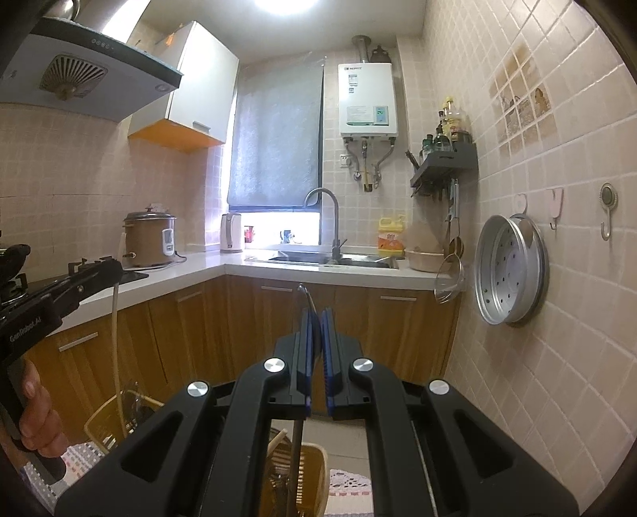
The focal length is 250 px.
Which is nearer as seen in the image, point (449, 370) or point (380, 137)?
point (449, 370)

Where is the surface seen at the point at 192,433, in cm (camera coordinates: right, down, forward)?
(-3.3, 4.6, 4.6)

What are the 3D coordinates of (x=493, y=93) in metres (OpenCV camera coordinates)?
(0.511, -0.481, 0.446)

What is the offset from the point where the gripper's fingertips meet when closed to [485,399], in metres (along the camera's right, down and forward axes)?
(0.475, 0.362, 0.359)

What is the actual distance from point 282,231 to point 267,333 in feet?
2.50

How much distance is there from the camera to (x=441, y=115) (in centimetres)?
88.2

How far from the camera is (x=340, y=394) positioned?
0.230ft

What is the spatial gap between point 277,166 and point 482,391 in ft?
5.34

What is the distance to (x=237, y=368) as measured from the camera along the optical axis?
3.800ft

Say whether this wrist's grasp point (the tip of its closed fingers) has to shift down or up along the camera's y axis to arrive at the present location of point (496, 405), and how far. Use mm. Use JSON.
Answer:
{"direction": "down", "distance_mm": 343}

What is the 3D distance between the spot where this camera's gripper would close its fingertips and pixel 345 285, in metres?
0.83

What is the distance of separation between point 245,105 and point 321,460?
199.3 cm

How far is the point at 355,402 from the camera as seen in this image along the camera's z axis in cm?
6.7

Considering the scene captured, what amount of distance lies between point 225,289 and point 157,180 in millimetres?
837

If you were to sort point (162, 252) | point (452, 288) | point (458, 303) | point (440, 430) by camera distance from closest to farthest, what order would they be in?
point (440, 430) < point (452, 288) < point (458, 303) < point (162, 252)

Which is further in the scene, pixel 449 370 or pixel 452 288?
pixel 449 370

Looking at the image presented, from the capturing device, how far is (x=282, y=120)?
1.49 meters

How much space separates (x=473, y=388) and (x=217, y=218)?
168.0 centimetres

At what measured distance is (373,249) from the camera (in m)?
1.45

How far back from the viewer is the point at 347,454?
86.5cm

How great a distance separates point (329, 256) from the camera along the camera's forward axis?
4.640 ft

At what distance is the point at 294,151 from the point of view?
4.950ft

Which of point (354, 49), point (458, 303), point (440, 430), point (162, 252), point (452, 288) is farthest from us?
point (354, 49)

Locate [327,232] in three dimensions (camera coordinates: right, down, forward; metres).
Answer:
(0.063, -0.167, 1.524)

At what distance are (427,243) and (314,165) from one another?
2.889 ft

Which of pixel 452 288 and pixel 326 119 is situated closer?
pixel 452 288

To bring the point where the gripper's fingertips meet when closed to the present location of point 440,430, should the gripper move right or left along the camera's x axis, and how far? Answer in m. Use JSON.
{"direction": "right", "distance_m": 0.033}
